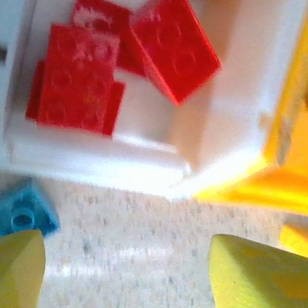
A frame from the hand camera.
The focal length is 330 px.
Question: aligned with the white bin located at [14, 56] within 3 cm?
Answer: No.

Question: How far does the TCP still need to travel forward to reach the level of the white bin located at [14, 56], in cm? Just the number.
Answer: 4.4

